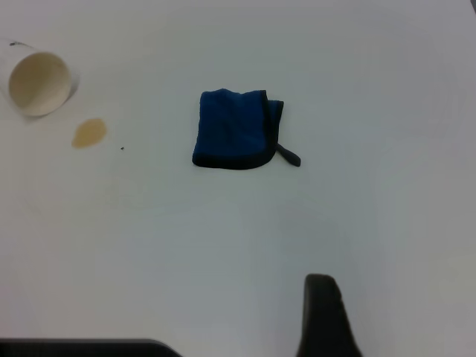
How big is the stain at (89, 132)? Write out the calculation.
True size: about 4.9 cm
Edge pixels: (71, 142), (105, 125)
Size in the image = sqrt((105 - 71)^2 + (142 - 125)^2) = 38 px
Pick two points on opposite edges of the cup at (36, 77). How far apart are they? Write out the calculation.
True size: about 9.2 cm
Edge pixels: (36, 49), (36, 115)
Size in the image = 115 - 49 = 66 px
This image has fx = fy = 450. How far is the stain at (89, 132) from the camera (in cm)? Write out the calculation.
Distance = focal length * true size / size in the image = 450 * 4.9 / 38 = 58.0 cm
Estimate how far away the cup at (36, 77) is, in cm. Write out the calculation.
Distance = focal length * true size / size in the image = 450 * 9.2 / 66 = 62.7 cm
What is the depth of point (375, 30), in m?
0.70
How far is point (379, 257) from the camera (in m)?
0.50
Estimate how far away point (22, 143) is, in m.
0.61
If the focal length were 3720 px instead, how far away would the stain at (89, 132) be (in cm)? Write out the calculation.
Distance = focal length * true size / size in the image = 3720 * 4.9 / 38 = 479.7 cm
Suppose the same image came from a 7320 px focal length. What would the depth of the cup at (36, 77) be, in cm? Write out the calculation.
Distance = focal length * true size / size in the image = 7320 * 9.2 / 66 = 1020.4 cm
